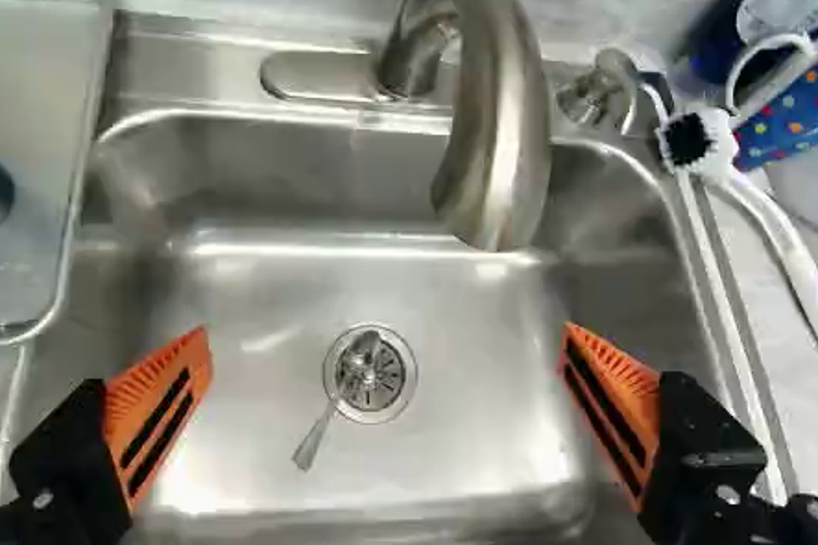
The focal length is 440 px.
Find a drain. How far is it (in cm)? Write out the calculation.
Position in the image: (370, 363)
Edge pixels: (370, 326), (370, 422)
Size in pixels = 422 − 326 = 96 px
Real size ≈ 11.1 cm
Distance = focal length × real size ÷ size in pixels = 440 × 11.1 ÷ 96 = 50.9 cm
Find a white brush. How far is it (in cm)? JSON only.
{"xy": [698, 143], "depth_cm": 41.5}
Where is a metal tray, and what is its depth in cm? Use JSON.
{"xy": [4, 39], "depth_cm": 36.8}
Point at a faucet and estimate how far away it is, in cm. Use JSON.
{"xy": [488, 189], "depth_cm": 17.9}
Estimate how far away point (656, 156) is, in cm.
45.2
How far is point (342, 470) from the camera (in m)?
0.488
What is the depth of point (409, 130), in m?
0.416
